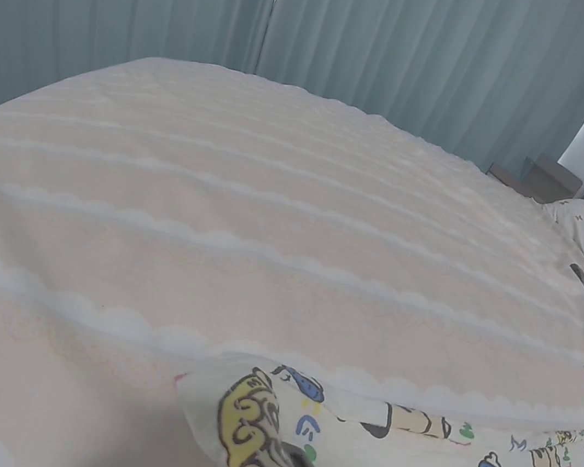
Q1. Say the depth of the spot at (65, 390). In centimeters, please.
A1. about 7.8 centimeters

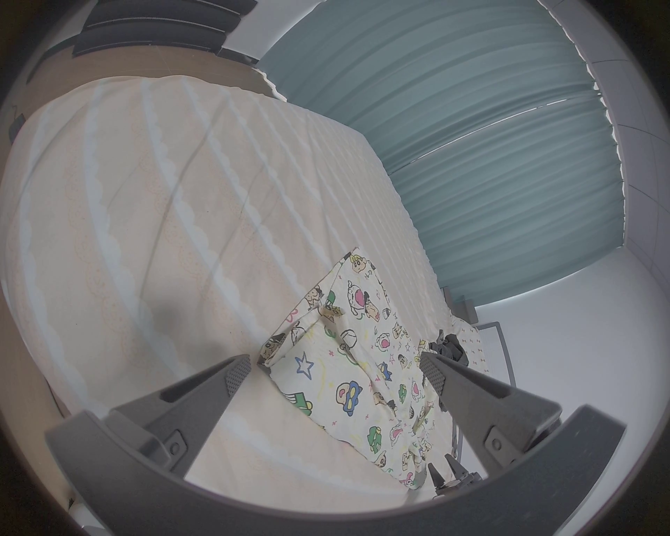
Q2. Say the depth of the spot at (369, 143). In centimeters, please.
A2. about 125.1 centimeters

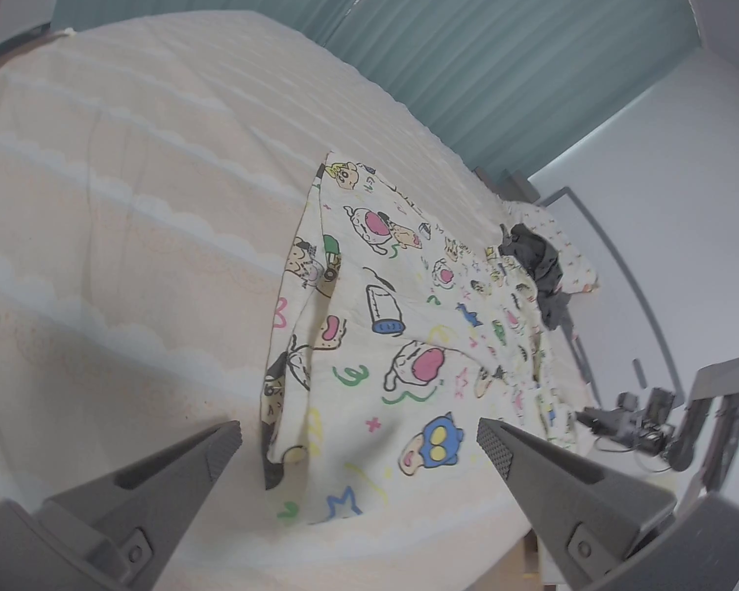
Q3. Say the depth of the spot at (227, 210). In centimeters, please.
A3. about 15.3 centimeters

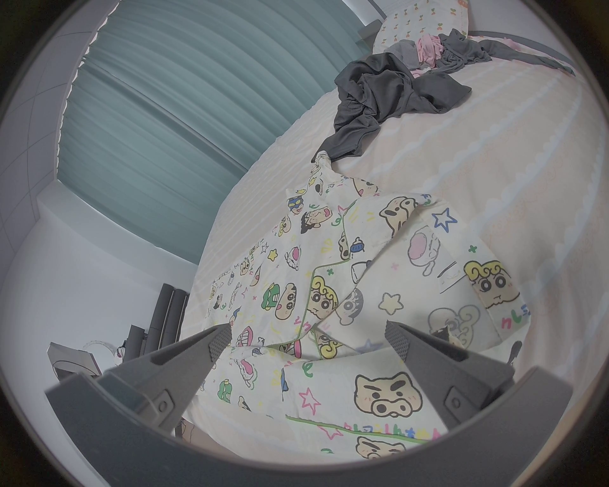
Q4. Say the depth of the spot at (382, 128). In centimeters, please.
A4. about 26.7 centimeters

